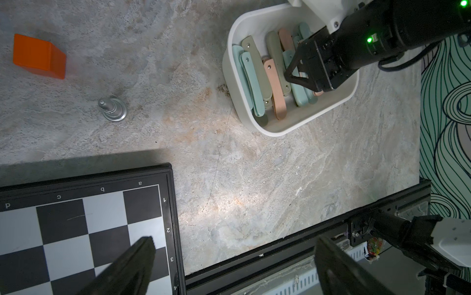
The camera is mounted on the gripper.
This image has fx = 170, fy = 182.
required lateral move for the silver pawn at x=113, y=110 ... left
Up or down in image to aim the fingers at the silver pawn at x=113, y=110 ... up
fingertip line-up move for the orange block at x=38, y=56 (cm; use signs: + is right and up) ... (-20.3, 9.3)
